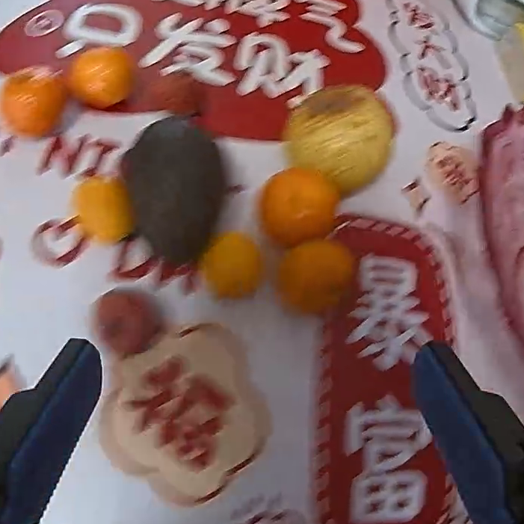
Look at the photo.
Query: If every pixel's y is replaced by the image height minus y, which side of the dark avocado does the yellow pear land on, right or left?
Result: right
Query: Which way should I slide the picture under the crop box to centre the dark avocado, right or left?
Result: right
